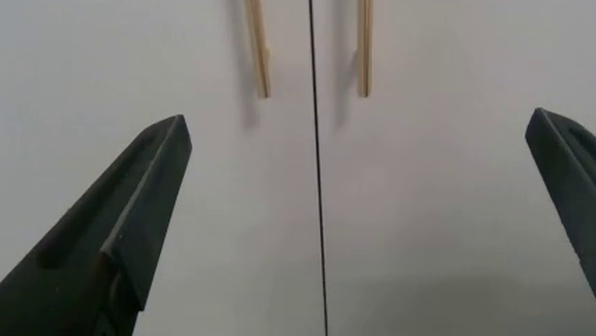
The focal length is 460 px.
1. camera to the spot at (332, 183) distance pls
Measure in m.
~0.421 m
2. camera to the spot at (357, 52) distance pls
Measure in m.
~0.320 m
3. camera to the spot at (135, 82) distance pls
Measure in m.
~0.362 m
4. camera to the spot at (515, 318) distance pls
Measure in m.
~0.553 m
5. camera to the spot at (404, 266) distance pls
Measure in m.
~0.493 m
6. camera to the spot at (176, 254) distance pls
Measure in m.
~0.490 m
